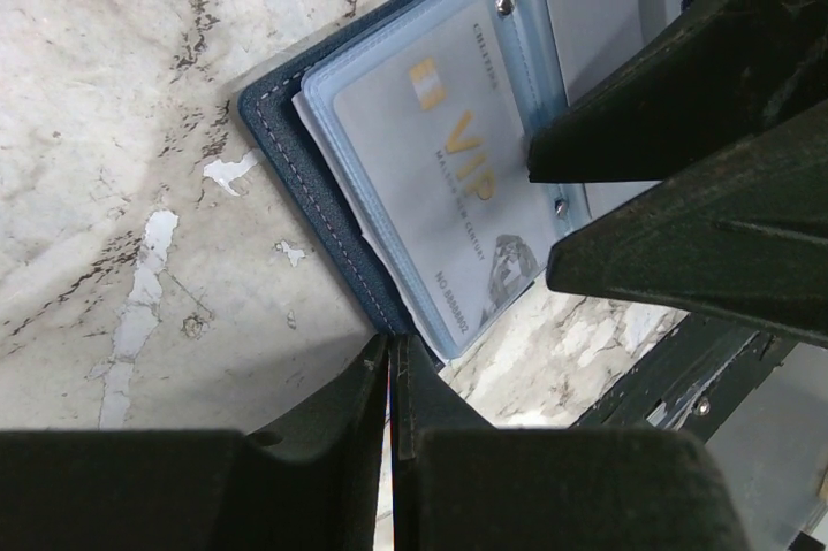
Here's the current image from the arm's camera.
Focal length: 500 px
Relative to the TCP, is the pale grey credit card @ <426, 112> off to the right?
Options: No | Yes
Yes

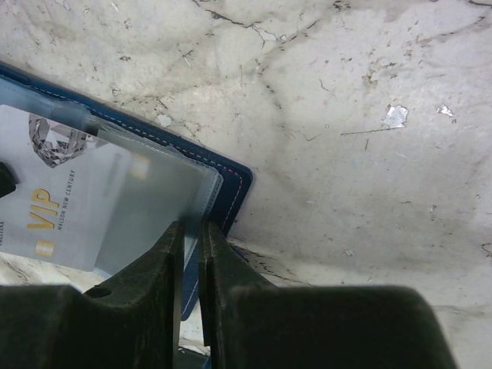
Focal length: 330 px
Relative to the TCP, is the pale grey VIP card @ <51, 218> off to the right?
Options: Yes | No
No

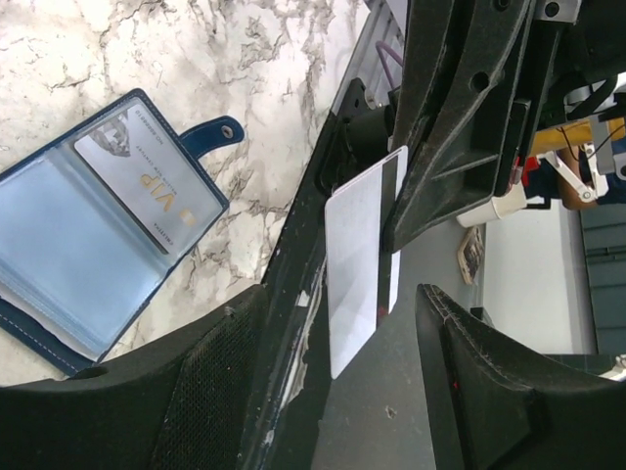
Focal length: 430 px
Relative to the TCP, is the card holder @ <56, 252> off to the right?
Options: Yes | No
No

